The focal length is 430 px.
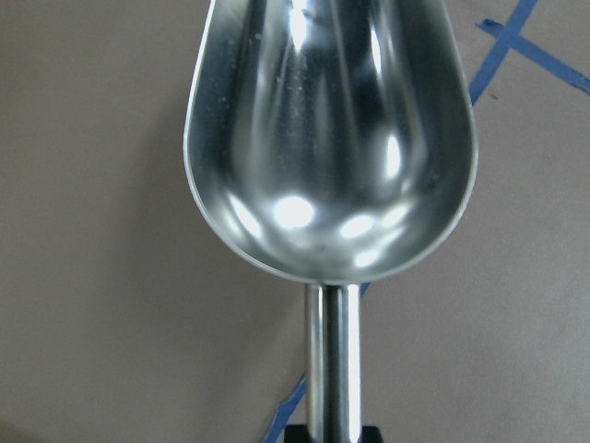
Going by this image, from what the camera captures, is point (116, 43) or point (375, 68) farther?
point (116, 43)

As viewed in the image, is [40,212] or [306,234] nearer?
[306,234]

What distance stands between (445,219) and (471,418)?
0.164 metres

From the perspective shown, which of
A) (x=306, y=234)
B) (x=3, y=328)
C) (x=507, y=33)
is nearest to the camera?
(x=306, y=234)

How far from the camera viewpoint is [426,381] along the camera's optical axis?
244 mm

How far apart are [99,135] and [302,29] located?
0.477 ft

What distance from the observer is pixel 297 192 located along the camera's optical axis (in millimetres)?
145

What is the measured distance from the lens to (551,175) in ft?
0.840

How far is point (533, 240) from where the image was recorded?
25.3 cm

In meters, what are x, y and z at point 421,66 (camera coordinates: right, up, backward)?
(0.046, 0.056, -0.156)

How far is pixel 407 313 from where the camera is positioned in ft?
0.806

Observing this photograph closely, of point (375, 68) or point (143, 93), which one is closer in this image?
point (375, 68)

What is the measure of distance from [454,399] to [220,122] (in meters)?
0.203

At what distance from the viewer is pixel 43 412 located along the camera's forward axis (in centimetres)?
23.1

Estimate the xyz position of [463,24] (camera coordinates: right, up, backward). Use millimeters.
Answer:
(102, 119, -260)

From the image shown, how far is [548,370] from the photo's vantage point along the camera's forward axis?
0.248 meters

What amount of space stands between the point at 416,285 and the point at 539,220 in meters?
0.085

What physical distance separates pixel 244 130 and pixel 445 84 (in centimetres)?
7.5

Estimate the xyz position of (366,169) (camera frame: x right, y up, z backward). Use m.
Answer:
(0.024, 0.017, -0.147)

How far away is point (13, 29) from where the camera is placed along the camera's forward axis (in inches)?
9.61

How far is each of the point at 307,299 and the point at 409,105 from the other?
79mm

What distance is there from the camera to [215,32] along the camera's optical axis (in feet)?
0.508

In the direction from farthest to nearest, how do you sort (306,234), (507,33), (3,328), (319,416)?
(507,33)
(3,328)
(306,234)
(319,416)
